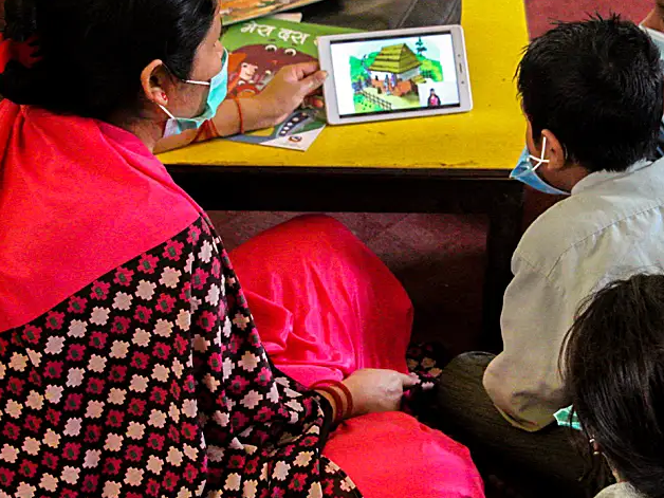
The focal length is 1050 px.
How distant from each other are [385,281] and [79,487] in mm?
727

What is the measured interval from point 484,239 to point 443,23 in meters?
0.56

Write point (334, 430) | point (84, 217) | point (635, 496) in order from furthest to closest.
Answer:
point (334, 430) → point (84, 217) → point (635, 496)

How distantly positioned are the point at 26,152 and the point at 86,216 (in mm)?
145

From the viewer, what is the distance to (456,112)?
5.87ft

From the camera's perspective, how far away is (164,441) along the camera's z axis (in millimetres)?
1407

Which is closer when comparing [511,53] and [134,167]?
[134,167]

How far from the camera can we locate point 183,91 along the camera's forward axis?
1484 mm

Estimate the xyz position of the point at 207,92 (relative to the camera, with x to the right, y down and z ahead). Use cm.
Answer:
(-18, -23, 155)

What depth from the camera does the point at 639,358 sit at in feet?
3.20

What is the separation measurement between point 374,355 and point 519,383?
364mm

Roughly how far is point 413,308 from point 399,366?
0.94ft

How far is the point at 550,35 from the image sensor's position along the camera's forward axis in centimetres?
149

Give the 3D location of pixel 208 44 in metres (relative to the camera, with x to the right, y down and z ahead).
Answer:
(-0.17, -0.28, 1.48)

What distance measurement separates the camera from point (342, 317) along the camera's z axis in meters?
1.81

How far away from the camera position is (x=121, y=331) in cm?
134

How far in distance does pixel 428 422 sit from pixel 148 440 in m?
0.59

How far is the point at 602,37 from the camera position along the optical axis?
1451mm

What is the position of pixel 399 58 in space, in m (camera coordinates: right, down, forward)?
(0.12, -0.33, 1.84)

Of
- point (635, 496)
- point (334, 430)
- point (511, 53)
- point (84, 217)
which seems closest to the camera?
point (635, 496)

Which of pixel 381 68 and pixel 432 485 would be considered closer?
pixel 432 485

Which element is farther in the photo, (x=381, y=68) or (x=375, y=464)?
(x=381, y=68)

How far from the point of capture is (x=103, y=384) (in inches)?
53.7
